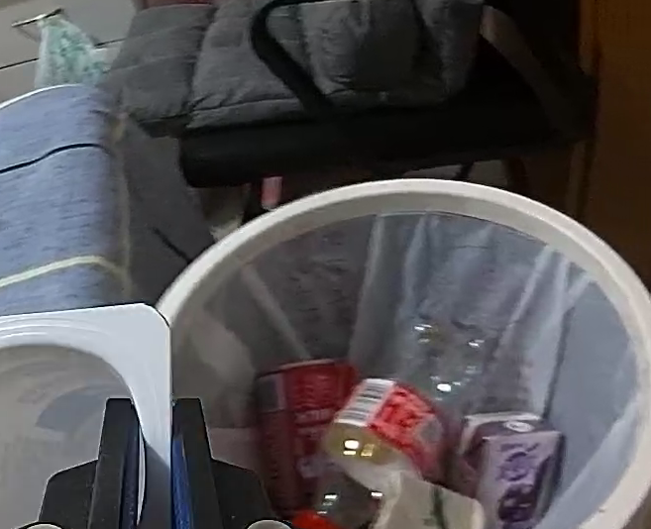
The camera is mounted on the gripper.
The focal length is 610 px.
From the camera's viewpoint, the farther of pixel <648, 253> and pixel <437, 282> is pixel <648, 253>.
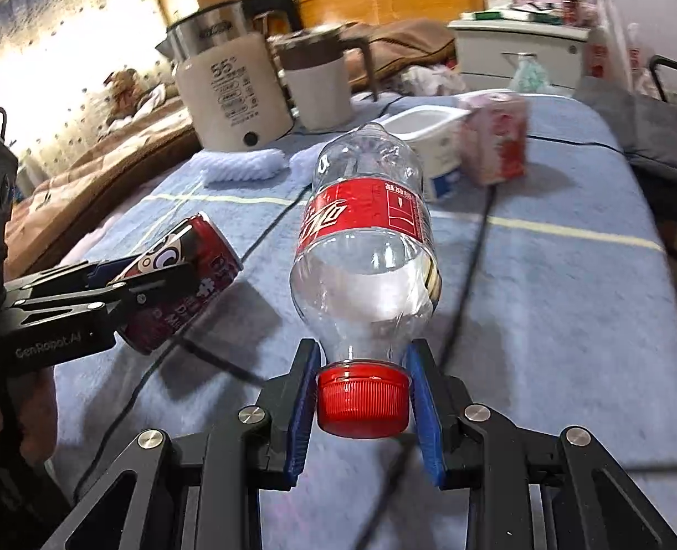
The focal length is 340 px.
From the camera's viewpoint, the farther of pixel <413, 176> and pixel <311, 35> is pixel <311, 35>.
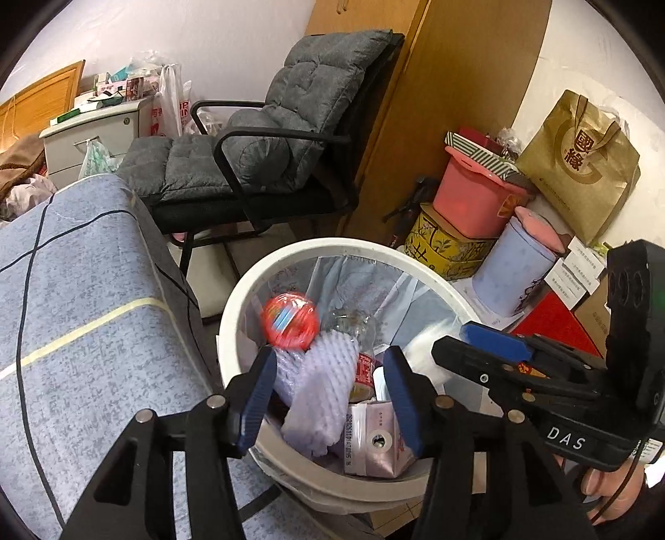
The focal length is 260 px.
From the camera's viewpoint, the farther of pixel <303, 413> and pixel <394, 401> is pixel <303, 413>.
